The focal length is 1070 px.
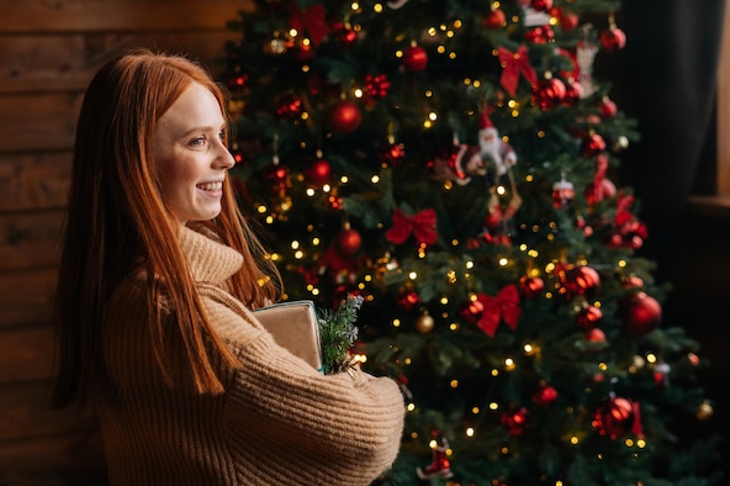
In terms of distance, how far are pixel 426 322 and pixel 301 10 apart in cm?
85

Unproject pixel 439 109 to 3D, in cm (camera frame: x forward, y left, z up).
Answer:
(280, -20, 35)

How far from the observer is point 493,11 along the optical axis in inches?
108

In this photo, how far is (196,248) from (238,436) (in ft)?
0.94

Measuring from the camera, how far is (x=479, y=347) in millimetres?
2734

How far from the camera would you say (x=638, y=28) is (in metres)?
3.56

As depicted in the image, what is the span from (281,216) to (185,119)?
122 centimetres

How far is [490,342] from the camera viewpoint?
272 cm

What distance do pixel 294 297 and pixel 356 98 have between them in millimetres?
536

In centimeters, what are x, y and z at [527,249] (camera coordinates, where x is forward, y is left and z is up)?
(283, -43, -2)

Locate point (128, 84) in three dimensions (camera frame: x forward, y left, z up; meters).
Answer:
(1.55, 0.34, 0.23)

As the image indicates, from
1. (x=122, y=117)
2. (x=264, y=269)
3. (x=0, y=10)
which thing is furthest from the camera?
(x=0, y=10)

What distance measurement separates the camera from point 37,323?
3.22 m

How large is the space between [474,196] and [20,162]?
4.52 ft

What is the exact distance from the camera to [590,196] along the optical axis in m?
3.06

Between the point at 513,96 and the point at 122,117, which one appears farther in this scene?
the point at 513,96

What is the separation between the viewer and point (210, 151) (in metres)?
1.60

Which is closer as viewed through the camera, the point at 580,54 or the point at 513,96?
the point at 513,96

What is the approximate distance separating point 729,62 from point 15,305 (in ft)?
7.98

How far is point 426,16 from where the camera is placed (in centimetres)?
281

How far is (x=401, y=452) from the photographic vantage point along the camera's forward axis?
2.70 meters

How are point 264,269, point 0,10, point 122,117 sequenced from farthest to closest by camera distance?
point 0,10 → point 264,269 → point 122,117
